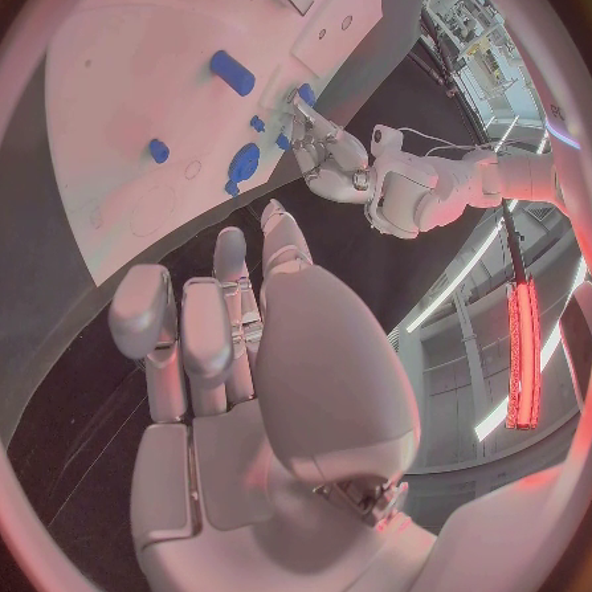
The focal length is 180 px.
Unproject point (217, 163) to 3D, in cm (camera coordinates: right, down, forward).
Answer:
(-10.6, -14.6, 20.4)

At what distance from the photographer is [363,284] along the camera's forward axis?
1184mm

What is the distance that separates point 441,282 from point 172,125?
3011 millimetres

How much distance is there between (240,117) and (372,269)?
1.132 metres

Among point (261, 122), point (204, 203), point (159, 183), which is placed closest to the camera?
point (159, 183)

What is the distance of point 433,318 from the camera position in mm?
2227

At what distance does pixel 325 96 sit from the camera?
0.278 metres

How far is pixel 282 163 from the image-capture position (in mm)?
402

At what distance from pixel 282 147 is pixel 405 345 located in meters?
2.344

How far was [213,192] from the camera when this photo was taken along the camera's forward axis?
0.249 m

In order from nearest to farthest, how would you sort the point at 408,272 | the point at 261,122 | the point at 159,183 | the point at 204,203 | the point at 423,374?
the point at 159,183 < the point at 261,122 < the point at 204,203 < the point at 408,272 < the point at 423,374

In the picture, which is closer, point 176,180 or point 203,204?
point 176,180

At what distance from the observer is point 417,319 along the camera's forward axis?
205.8 centimetres

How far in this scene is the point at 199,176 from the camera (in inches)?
7.53

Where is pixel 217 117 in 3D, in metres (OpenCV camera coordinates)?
(-0.080, -0.151, 0.139)

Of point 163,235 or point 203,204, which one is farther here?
point 203,204

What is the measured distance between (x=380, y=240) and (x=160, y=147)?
1.183m

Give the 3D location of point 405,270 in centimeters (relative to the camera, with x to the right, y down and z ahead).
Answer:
(76.0, -13.4, 110.1)

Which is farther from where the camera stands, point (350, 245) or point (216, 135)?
point (350, 245)

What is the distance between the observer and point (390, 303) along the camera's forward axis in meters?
1.203

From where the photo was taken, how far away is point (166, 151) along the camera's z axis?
0.096 metres

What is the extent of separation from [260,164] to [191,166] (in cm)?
17.8

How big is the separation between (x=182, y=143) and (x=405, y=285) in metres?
1.347
